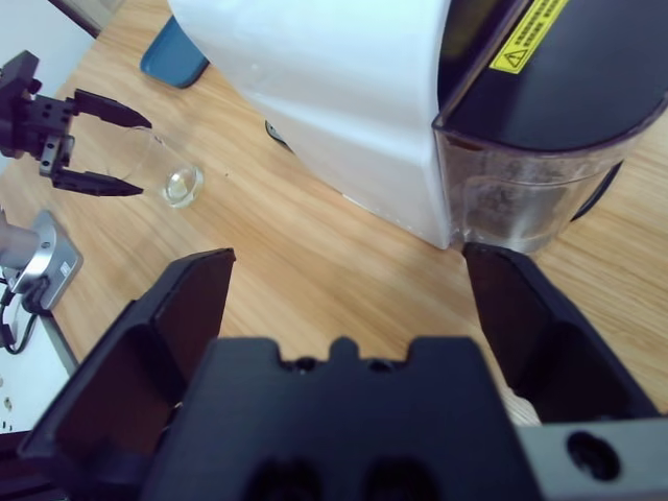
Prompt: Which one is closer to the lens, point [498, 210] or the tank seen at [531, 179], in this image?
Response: That would be the tank seen at [531, 179].

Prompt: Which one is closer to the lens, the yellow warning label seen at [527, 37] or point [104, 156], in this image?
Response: That would be the yellow warning label seen at [527, 37].

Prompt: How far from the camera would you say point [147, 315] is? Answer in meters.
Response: About 0.072 m from the camera.

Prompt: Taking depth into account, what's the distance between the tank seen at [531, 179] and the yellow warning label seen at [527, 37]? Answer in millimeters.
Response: It's about 57 mm.

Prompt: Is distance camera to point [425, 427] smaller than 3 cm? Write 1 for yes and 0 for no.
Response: 0

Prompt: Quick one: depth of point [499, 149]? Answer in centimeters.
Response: It's roughly 11.9 cm from the lens.

